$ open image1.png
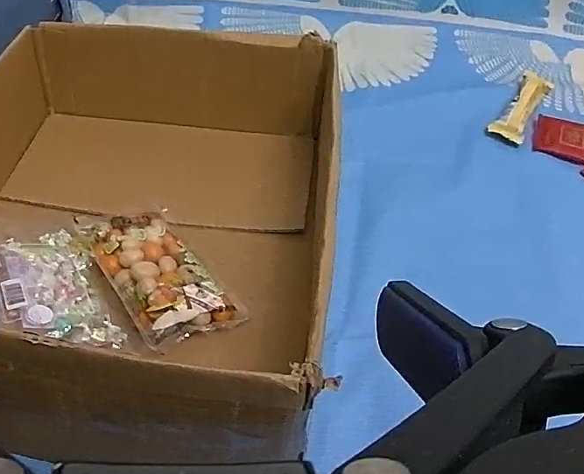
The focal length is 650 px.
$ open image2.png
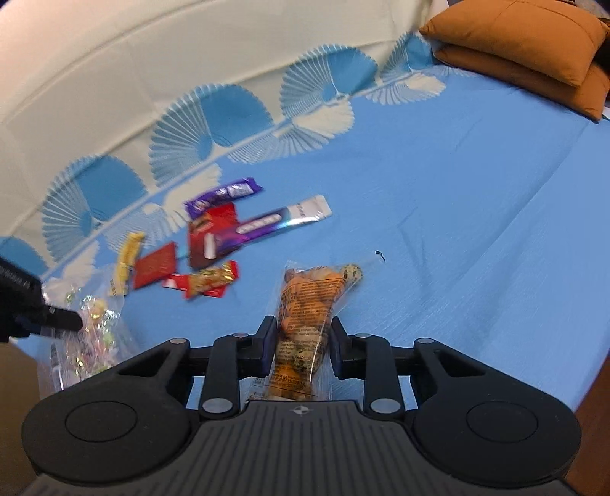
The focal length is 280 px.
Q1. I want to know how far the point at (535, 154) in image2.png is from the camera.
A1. The depth is 30.3cm.

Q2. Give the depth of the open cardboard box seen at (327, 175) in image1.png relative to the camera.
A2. Around 43.6cm.

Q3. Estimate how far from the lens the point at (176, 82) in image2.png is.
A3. About 44.2cm.

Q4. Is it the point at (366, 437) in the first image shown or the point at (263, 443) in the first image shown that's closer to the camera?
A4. the point at (263, 443) in the first image shown

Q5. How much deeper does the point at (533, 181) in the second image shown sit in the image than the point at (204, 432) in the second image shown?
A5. The point at (533, 181) in the second image shown sits 22.7cm further back.

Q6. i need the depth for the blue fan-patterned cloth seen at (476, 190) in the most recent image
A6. It's about 29.3cm away.

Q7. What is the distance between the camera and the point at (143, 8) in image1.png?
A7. Close to 80.2cm.

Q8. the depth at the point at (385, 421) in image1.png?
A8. It's roughly 43.0cm from the lens.

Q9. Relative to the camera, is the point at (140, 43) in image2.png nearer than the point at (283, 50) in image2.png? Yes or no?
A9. Yes.

